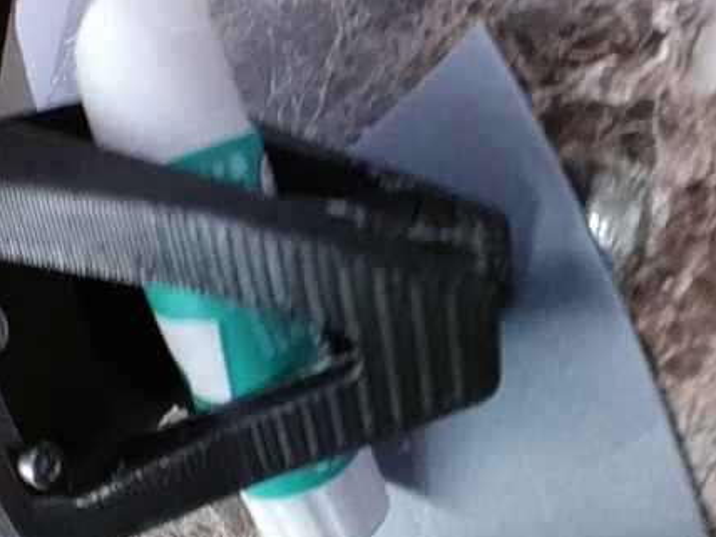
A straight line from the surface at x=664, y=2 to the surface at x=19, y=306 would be 98 millimetres long.
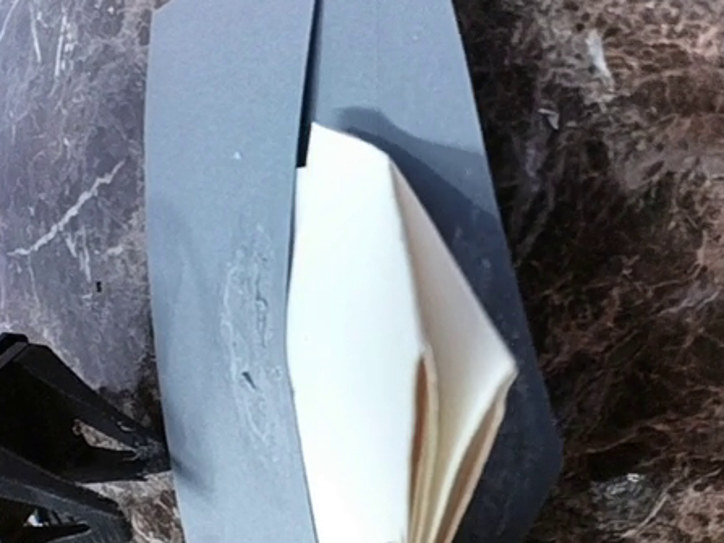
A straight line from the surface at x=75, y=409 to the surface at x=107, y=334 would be 48 millimetres long.
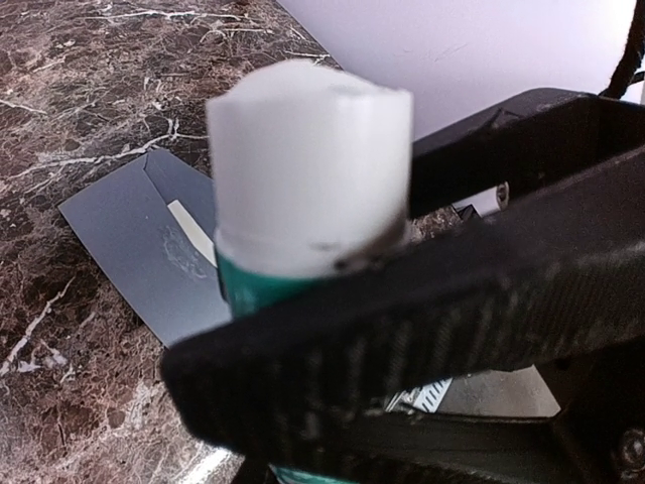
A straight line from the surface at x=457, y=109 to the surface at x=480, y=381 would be 482 millimetres long.
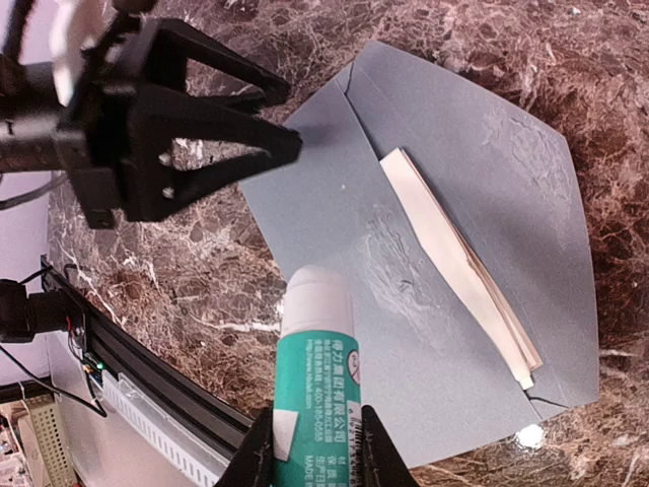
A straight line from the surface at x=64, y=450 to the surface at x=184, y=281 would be 755 millimetres long.
